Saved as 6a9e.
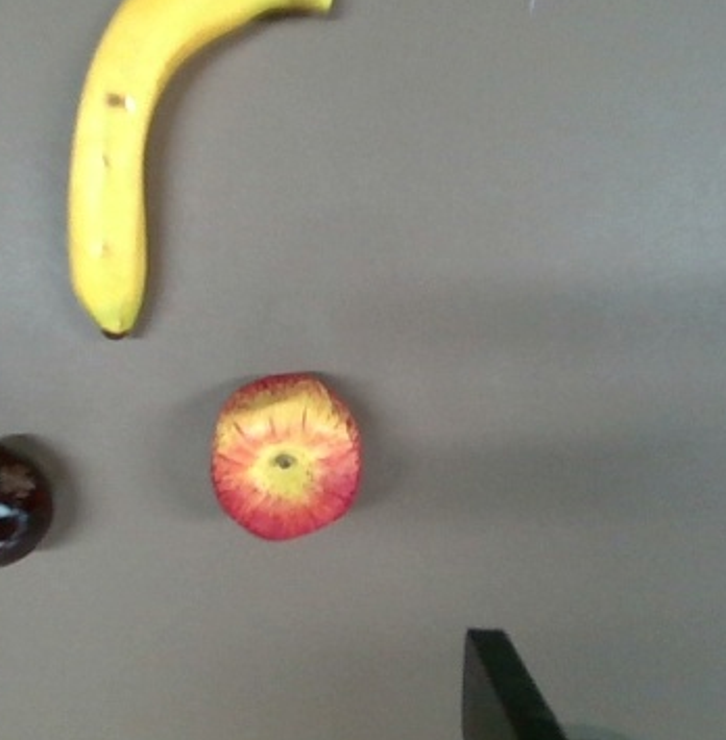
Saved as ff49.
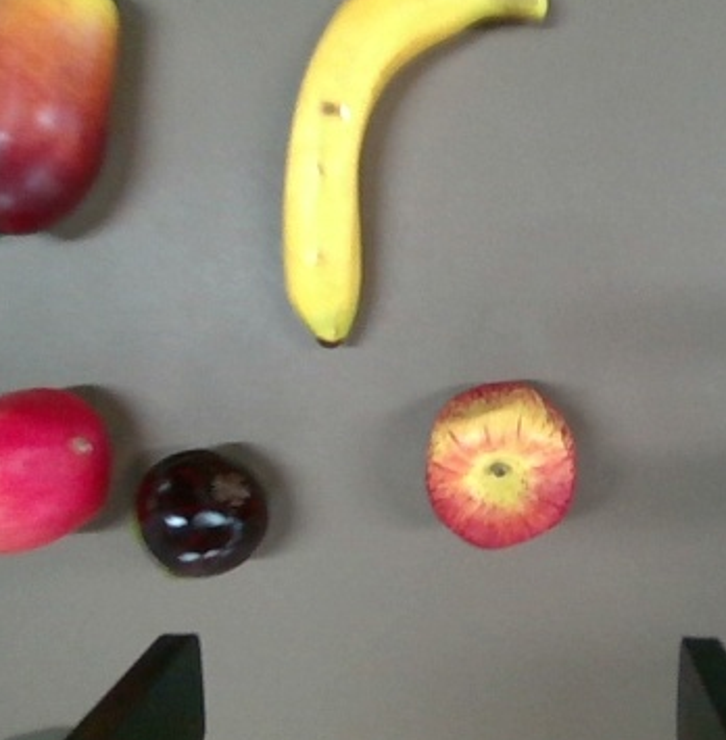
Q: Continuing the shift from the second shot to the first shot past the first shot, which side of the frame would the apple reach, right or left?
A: Left.
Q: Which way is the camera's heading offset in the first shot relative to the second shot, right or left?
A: Right.
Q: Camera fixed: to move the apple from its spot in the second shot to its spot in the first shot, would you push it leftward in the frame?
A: Yes.
